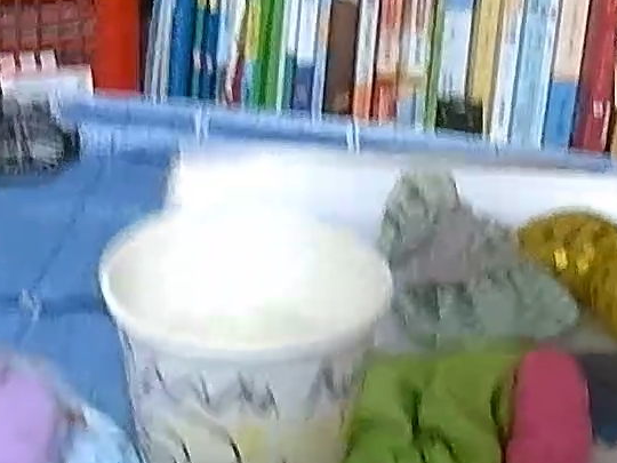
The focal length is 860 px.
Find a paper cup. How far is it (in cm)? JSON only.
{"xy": [249, 317], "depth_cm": 24.4}
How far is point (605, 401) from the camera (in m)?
0.320
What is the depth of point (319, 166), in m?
0.487
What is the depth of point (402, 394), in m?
0.253
